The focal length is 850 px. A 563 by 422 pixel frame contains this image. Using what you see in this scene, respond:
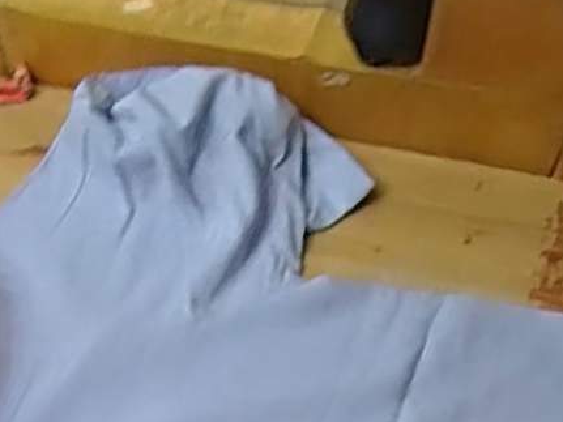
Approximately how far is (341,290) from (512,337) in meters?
0.105

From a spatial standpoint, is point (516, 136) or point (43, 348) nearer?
point (43, 348)

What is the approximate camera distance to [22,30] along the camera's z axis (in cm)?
60.9

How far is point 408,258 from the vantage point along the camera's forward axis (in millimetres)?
540

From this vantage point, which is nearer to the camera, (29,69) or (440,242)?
(440,242)

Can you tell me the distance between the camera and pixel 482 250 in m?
0.547

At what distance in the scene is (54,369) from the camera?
0.485 meters

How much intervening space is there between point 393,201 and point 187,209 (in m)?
0.138

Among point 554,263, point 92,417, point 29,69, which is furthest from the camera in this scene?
point 29,69

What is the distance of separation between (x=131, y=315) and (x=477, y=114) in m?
0.262

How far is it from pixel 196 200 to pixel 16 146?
146mm

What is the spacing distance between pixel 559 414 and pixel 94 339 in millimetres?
270

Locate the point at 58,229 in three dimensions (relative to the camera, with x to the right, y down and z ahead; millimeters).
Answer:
(-147, 12, 551)

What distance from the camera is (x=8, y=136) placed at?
598mm

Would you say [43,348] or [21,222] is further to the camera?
[21,222]

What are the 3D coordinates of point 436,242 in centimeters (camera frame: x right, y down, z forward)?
(10.0, 2.0, 54.9)

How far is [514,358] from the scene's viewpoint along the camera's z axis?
497mm

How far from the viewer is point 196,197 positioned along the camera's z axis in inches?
21.58

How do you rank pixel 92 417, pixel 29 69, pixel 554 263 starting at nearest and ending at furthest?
pixel 92 417 < pixel 554 263 < pixel 29 69

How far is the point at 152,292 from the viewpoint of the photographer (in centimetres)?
51.8

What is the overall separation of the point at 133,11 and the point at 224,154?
0.128m

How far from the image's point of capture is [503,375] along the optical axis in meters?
0.489

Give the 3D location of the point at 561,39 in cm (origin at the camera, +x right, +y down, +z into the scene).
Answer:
(16.3, -10.0, 50.3)
